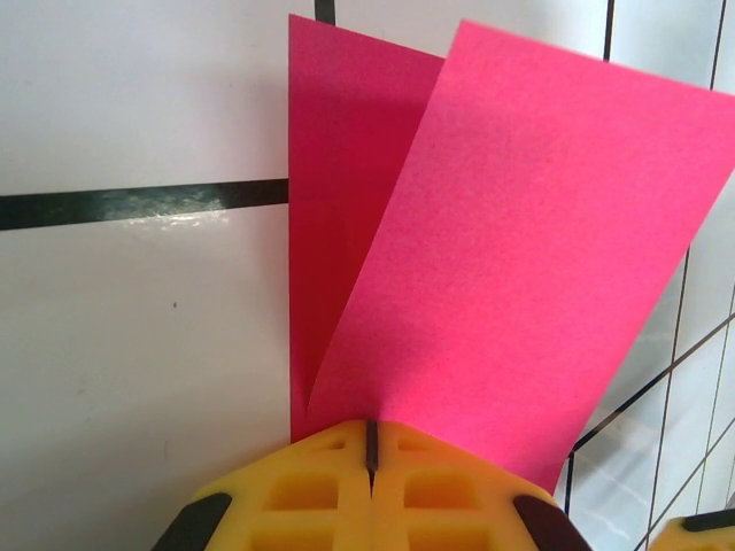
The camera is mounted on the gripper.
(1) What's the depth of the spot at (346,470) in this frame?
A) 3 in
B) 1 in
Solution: A)
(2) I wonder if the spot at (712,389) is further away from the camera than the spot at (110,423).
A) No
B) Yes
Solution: B)
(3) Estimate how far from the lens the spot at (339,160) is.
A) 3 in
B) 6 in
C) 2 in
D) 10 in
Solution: A)
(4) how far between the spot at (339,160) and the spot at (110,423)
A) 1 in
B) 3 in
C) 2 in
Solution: C)
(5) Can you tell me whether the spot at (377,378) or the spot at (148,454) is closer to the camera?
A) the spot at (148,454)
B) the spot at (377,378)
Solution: A)
